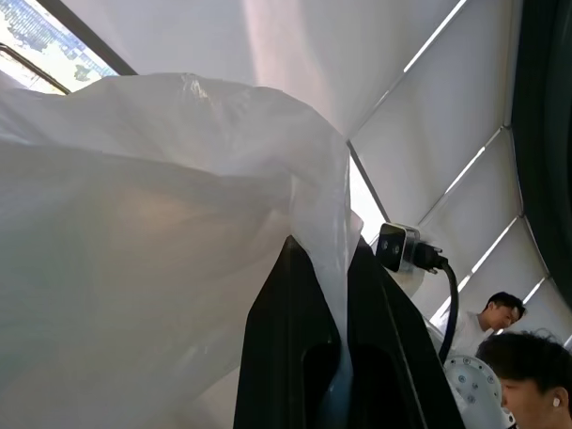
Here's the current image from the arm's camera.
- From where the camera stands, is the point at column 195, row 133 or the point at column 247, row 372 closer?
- the point at column 247, row 372
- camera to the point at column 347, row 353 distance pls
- 0.065 metres
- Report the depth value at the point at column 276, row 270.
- 0.074 metres
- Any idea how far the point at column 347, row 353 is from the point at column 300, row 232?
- 0.026 metres
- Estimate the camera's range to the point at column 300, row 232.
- 0.079 metres
